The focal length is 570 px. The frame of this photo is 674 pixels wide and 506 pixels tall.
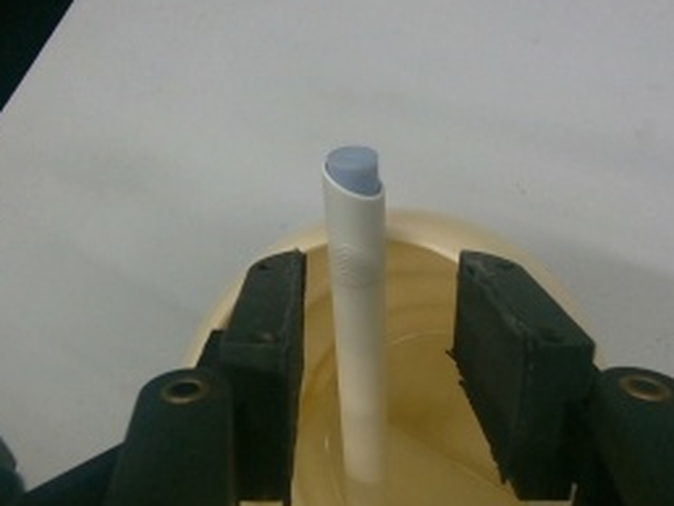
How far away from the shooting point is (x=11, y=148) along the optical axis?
0.361 m

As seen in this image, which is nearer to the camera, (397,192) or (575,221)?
(575,221)

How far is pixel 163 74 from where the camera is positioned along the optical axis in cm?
33.4

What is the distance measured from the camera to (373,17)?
0.290m

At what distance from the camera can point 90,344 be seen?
27.7cm

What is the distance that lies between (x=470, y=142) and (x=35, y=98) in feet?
0.957

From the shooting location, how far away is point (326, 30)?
0.980ft

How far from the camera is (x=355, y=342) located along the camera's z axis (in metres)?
0.114

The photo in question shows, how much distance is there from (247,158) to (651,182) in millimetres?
177

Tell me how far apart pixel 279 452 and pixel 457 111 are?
20.6cm

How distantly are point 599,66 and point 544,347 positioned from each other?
0.199 meters

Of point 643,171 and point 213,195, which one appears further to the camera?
point 213,195

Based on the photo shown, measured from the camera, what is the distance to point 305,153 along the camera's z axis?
0.273 m

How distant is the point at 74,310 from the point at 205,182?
9.4cm

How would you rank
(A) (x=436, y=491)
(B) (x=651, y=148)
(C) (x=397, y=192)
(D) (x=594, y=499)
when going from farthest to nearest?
(C) (x=397, y=192) → (B) (x=651, y=148) → (A) (x=436, y=491) → (D) (x=594, y=499)

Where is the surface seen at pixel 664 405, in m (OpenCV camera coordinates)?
(0.039, 0.018, 0.067)

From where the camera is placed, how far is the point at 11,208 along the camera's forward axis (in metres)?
0.339

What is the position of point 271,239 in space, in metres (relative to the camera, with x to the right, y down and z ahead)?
(-0.030, -0.006, 0.260)

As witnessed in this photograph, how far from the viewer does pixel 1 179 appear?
1.163ft

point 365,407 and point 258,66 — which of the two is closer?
point 365,407

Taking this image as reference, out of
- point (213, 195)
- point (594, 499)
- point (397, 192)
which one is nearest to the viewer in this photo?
point (594, 499)

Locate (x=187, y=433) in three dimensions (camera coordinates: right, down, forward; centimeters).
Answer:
(-1.6, 2.0, 6.1)

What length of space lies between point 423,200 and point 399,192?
0.012 meters
